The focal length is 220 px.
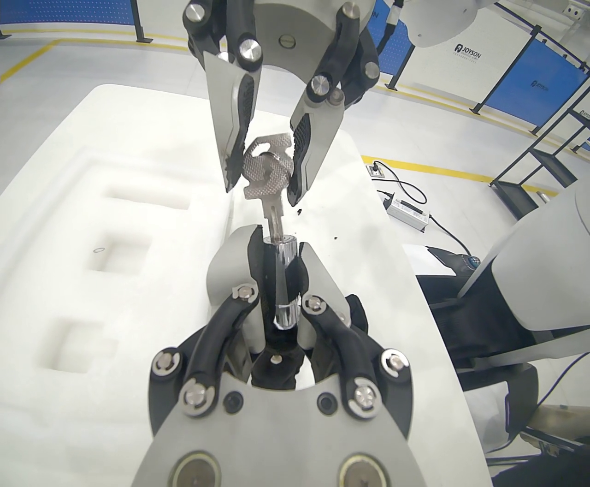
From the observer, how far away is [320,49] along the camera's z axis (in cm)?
9.9

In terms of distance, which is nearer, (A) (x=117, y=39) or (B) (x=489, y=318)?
(B) (x=489, y=318)

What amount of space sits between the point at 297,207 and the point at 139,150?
0.282 meters

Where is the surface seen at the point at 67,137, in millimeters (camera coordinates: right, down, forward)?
(-354, -181, 334)

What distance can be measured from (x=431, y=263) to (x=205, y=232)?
2.386ft

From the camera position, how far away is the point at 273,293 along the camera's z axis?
4.24 inches

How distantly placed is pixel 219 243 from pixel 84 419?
0.185 metres

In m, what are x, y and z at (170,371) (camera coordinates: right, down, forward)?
(-0.035, 0.038, 0.067)

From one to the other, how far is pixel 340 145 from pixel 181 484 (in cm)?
59.1

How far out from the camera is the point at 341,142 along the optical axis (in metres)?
0.537

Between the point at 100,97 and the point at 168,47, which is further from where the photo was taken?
the point at 168,47

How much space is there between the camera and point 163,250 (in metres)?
0.239

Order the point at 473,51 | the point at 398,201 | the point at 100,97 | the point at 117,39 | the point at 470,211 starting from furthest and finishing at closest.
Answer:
the point at 473,51, the point at 117,39, the point at 470,211, the point at 398,201, the point at 100,97

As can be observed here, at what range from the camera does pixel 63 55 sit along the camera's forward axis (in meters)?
1.722

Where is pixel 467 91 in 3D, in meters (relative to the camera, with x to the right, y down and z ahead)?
(2.511, -2.112, 2.757)

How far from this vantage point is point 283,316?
109mm

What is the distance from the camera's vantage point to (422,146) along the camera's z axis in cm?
200.4

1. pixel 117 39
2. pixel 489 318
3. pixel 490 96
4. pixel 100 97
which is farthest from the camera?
pixel 490 96

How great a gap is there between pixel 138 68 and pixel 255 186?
2561 mm

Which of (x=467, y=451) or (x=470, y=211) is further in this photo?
(x=470, y=211)

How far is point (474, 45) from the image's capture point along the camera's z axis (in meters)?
2.298

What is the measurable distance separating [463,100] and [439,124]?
1.108 m

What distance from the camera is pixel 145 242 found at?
24.3 centimetres
